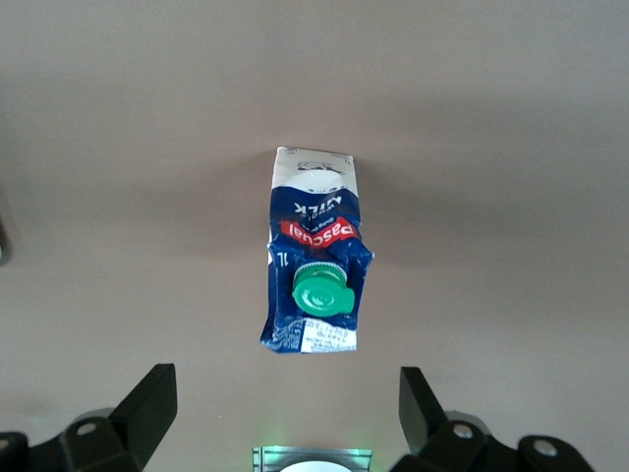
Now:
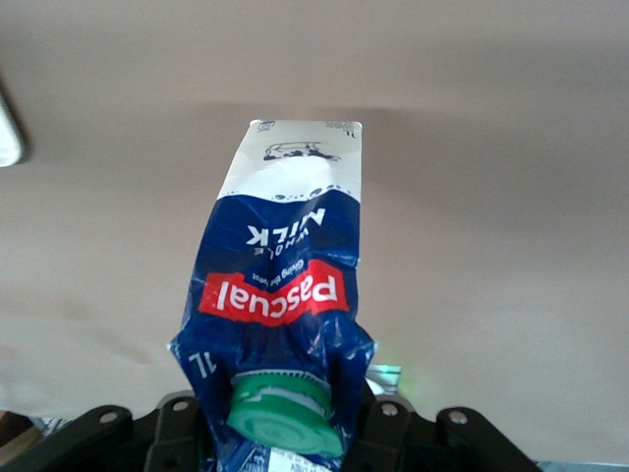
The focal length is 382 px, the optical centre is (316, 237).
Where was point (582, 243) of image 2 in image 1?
[527, 330]
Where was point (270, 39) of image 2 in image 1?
[243, 167]
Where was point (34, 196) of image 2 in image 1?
[6, 296]
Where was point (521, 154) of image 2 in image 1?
[465, 258]
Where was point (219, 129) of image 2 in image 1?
[195, 238]
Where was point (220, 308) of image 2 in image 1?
moved
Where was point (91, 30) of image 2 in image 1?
[80, 157]
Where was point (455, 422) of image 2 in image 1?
on the gripper
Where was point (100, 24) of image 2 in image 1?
[89, 152]
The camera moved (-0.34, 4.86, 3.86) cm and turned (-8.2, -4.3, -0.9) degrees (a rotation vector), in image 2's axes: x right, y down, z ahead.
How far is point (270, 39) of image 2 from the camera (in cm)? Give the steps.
Match in image 1: (243, 167)
Lens distortion: small
Without the rotation = (243, 167) rotated by (8.2, 4.3, 0.9) degrees = (272, 109)
Shift in y = 109 - 39 = 70 px
Pixels from centre = 109 - 237 = -128 px
Depth = (focal length * move down - pixels from centre * move ahead) / shift = (382 * 4.86 - (-128) * 3.86) / 70 = (1856.52 - (-494.08)) / 70 = 2350.6 / 70 = 33.6 cm
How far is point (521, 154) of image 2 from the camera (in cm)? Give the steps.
Match in image 1: (465, 258)
Lens distortion: small
Without the rotation = (465, 258) rotated by (8.2, 4.3, 0.9) degrees = (500, 206)
Shift in y = 206 - 154 = 52 px
Pixels from centre = 206 - 237 = -31 px
Depth = (focal length * move down - pixels from centre * move ahead) / shift = (382 * 4.86 - (-31) * 3.86) / 52 = (1856.52 - (-119.66)) / 52 = 1976.18 / 52 = 38.0 cm
